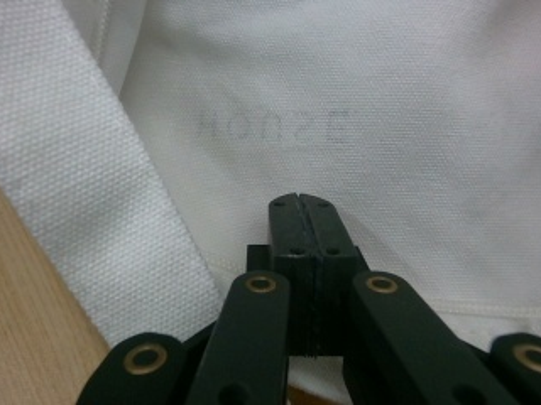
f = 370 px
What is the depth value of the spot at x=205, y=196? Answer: Maybe 13.3 cm.
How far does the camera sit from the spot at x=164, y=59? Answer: About 14.2 cm.
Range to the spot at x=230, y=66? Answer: Around 13.3 cm.
